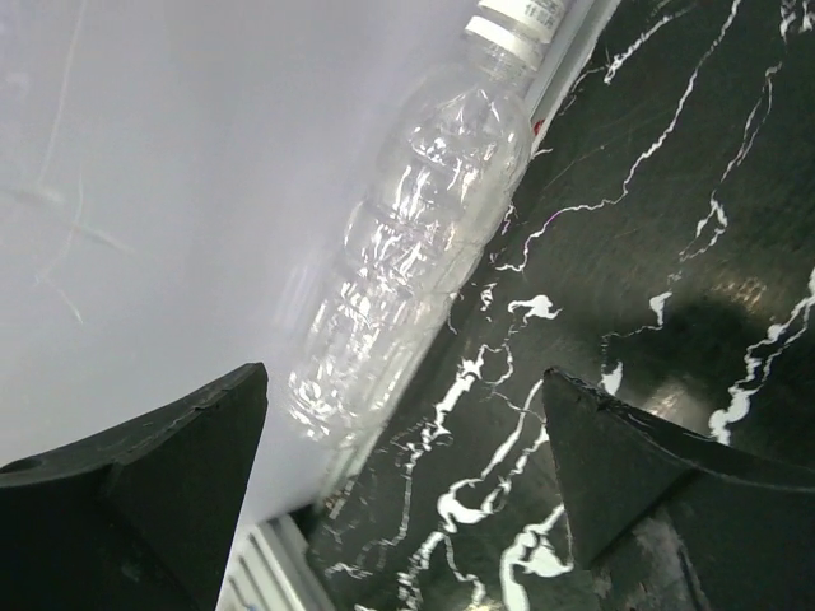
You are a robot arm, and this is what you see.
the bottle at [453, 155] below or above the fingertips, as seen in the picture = Above
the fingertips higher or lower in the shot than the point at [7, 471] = Higher
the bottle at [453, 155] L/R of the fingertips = Right
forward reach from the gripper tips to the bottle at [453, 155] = 9.3 centimeters
